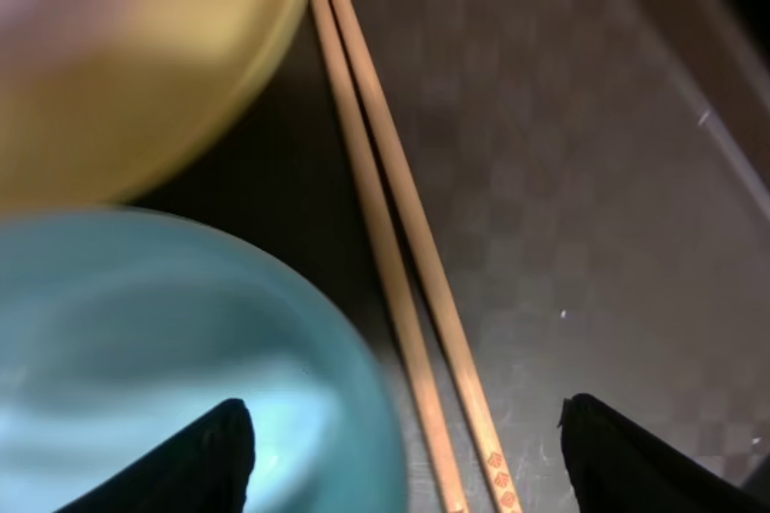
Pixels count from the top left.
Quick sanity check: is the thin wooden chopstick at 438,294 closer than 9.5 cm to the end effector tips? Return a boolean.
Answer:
true
